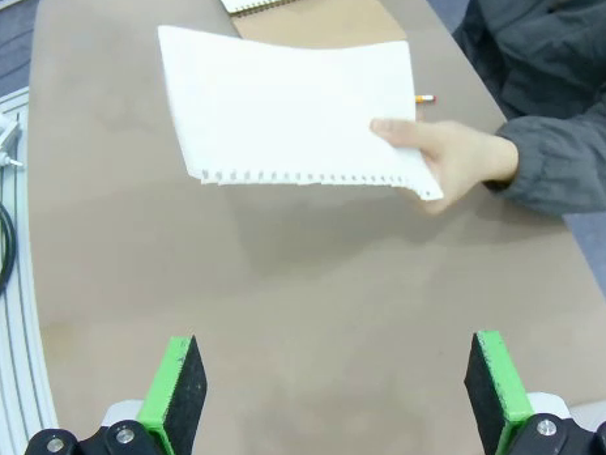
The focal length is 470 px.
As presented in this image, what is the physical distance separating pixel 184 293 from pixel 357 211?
0.198 m

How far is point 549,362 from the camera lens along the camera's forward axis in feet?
1.405

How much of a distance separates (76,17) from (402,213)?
0.575 m

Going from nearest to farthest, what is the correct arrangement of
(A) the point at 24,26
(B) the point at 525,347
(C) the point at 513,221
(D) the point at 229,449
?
(D) the point at 229,449
(B) the point at 525,347
(C) the point at 513,221
(A) the point at 24,26

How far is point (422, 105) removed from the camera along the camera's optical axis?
0.558 m

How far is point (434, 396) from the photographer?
1.380ft

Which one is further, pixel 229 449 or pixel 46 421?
pixel 46 421

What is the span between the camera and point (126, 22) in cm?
62.2

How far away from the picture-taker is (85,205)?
0.505 metres

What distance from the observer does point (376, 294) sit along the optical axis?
46.3cm

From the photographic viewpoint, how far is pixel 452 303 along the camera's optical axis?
0.457m

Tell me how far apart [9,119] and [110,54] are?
27.7 cm

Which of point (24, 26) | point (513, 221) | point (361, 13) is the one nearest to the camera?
point (513, 221)

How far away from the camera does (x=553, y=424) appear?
83mm

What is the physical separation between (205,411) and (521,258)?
1.184 ft

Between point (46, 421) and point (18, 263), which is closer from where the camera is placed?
point (46, 421)

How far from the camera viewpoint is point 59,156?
1.743ft

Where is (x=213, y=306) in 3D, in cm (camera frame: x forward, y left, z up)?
(46.0, 8.9, -7.8)

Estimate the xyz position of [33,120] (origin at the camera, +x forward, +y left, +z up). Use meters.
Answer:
(0.554, 0.363, 0.138)

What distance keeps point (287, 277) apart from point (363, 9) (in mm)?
406

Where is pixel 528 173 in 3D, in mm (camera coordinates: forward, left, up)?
(404, -208, 50)

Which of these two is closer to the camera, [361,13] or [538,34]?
[538,34]

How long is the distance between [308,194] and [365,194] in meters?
0.061
